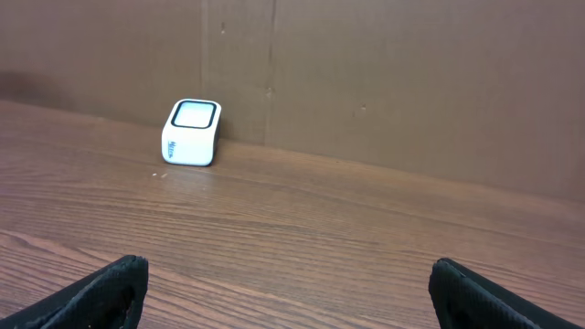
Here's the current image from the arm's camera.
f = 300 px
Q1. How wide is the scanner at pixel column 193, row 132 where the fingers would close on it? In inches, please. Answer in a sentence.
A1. To fit around the scanner at pixel column 193, row 132, the fingers should spread 3.6 in.

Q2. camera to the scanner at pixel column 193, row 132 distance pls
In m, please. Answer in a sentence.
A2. The distance between the lens and the scanner at pixel column 193, row 132 is 0.518 m.

